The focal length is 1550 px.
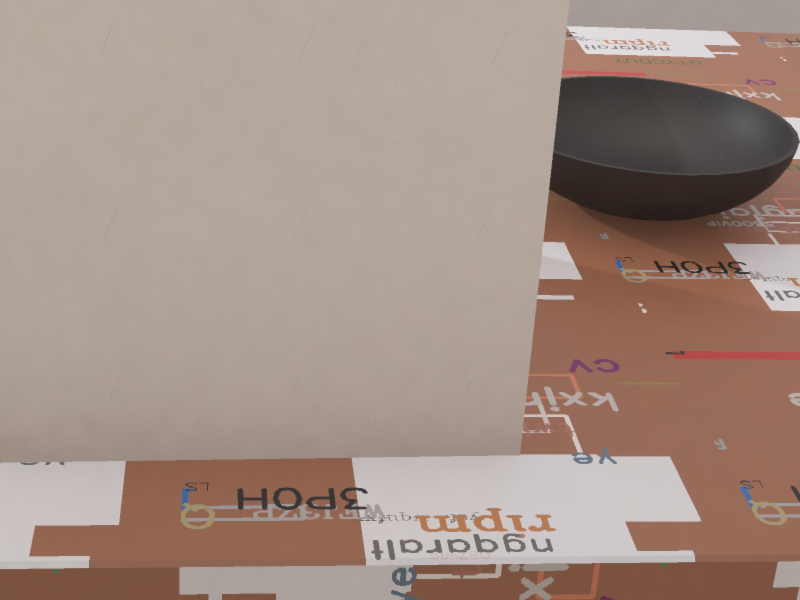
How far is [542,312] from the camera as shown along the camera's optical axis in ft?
2.689

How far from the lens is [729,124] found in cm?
102.0

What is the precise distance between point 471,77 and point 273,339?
13.7cm

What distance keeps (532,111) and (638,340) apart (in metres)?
0.216

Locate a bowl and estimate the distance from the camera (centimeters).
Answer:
(663, 143), 103.4 centimeters

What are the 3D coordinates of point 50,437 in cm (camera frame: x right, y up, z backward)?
(-14.7, -5.8, -65.2)

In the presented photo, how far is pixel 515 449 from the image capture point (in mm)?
684

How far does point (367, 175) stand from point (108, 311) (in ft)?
0.392

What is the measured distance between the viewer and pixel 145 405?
2.136 ft

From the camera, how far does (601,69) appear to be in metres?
1.231

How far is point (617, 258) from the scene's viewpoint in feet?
2.923

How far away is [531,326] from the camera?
658 millimetres

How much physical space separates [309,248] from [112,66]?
108 mm

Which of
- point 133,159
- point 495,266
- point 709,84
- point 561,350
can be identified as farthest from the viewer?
point 709,84

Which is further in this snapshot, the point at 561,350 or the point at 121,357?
the point at 561,350

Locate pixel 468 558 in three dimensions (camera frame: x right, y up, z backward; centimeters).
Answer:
(2.7, -10.2, -61.2)

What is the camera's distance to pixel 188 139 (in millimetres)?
603
